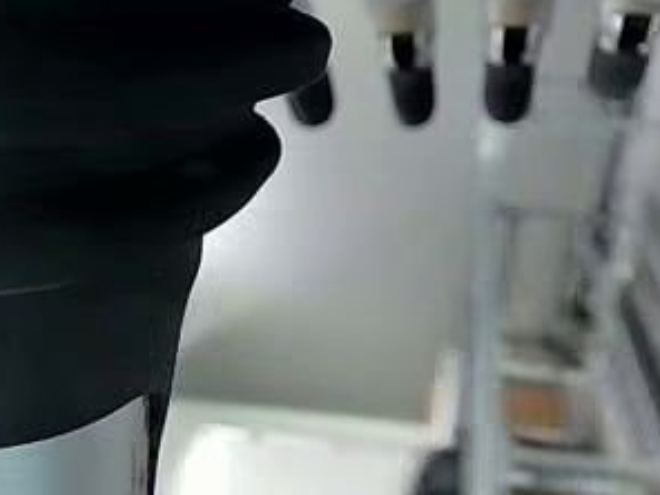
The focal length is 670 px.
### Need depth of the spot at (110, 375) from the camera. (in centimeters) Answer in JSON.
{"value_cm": 6.8}

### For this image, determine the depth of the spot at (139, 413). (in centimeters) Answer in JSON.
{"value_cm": 7.5}

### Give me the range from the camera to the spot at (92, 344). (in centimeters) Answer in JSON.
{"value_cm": 6.5}

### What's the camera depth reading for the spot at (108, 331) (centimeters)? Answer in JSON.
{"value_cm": 6.6}

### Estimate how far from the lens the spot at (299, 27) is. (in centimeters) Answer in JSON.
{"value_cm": 6.6}

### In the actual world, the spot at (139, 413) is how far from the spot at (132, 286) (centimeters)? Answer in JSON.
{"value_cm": 1.7}

